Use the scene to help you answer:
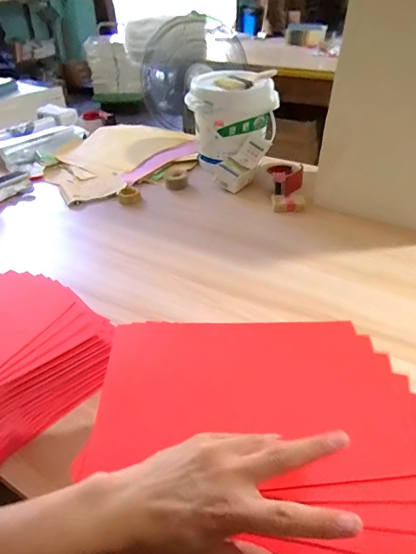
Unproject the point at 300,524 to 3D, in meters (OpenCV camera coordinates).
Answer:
(0.061, 0.163, 0.263)

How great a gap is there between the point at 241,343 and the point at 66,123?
1444 mm

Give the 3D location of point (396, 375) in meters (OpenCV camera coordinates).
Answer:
(0.211, 0.110, 0.449)

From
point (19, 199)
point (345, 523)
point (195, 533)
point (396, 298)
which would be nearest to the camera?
point (345, 523)

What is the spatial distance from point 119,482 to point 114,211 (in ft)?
2.927

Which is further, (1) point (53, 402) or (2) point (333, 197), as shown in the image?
(2) point (333, 197)

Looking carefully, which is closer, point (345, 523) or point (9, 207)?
point (345, 523)

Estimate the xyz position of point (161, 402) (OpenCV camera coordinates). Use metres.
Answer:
(-0.053, 0.143, 0.456)

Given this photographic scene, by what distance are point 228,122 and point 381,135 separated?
42.6 cm

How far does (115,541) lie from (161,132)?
4.893ft

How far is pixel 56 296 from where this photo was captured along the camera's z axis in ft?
2.534

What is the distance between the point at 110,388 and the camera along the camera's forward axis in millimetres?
439

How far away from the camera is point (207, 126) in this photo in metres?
1.213

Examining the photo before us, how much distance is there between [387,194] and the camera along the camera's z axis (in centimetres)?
102.0

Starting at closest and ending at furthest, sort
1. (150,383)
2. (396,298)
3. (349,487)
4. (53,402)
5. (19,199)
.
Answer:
1. (349,487)
2. (150,383)
3. (53,402)
4. (396,298)
5. (19,199)

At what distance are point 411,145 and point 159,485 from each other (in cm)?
97.0

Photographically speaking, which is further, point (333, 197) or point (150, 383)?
point (333, 197)

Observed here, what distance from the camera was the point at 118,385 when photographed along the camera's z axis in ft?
1.454

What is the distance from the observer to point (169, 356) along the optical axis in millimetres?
473

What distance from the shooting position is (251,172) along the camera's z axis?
3.897 ft

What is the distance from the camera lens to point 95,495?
1.011ft

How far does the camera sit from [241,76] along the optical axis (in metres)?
1.212

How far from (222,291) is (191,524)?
0.624m
